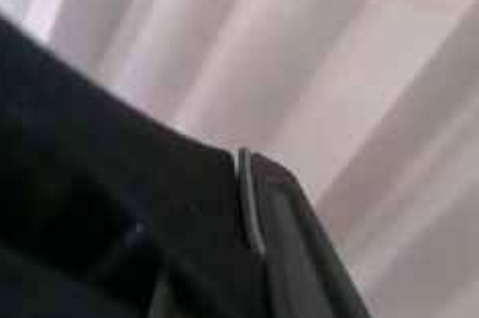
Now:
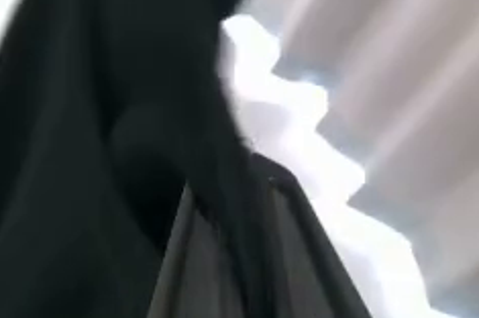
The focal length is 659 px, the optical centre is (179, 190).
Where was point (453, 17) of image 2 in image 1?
[203, 9]
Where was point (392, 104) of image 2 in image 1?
[164, 104]
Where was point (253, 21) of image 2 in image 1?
hidden
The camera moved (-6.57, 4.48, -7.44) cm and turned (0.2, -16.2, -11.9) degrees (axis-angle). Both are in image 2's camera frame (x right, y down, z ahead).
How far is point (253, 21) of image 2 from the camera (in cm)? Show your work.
Same point in image 1: hidden, so can't triangulate
Depth ≈ 163.4 cm
